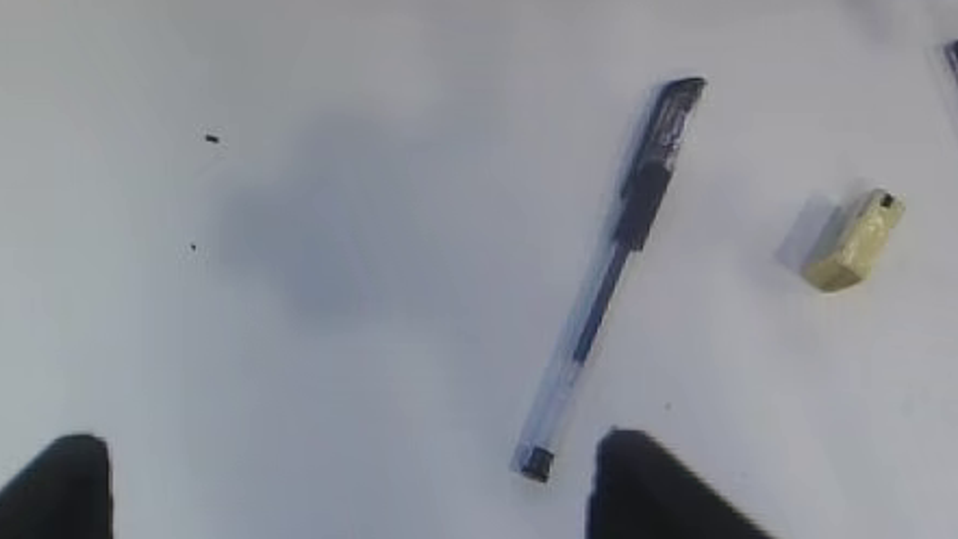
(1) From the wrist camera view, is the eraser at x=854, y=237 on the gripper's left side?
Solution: no
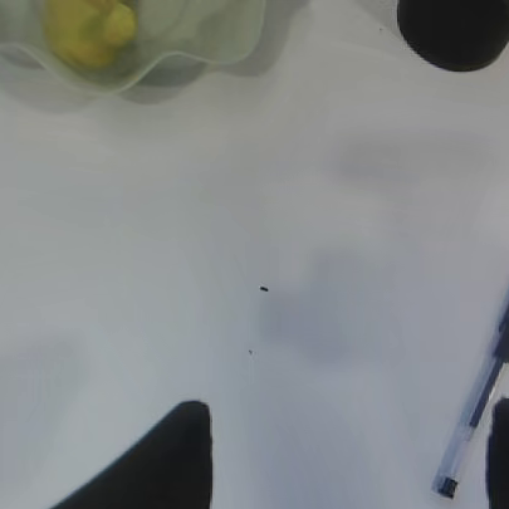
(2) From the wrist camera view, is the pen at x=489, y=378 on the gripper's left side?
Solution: no
